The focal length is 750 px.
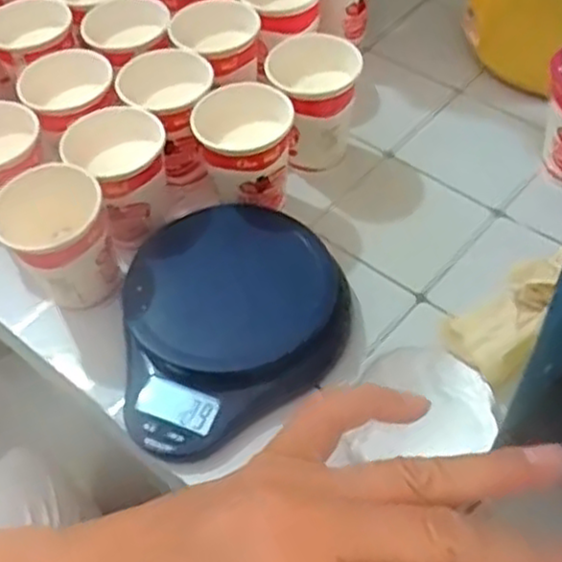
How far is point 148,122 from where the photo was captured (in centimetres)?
50.7

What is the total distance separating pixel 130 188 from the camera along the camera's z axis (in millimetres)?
497

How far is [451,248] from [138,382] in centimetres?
23.9

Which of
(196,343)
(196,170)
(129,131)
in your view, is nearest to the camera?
(196,343)

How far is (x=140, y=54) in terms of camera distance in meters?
0.557

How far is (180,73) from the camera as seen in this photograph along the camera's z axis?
1.843ft

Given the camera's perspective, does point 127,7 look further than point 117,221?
Yes

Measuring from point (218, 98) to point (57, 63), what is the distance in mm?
132

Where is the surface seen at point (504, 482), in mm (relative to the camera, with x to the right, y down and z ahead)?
(72, 65, 239)

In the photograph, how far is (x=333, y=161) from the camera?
1.944ft

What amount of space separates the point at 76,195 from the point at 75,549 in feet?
0.894

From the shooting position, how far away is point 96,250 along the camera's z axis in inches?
18.82

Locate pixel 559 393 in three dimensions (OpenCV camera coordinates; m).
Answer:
(0.113, 0.046, 0.304)

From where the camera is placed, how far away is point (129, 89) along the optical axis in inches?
21.79

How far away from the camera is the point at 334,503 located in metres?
0.225

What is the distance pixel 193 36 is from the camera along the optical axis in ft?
1.941

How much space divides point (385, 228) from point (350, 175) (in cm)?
5.8

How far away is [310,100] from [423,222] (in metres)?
0.123

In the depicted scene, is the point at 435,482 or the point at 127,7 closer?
the point at 435,482

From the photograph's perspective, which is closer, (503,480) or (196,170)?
(503,480)

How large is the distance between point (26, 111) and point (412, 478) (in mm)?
402

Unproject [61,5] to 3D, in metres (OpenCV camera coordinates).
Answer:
(-0.176, -0.221, 0.606)

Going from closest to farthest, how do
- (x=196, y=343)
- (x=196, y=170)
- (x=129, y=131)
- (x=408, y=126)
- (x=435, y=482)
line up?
(x=435, y=482) → (x=196, y=343) → (x=129, y=131) → (x=196, y=170) → (x=408, y=126)
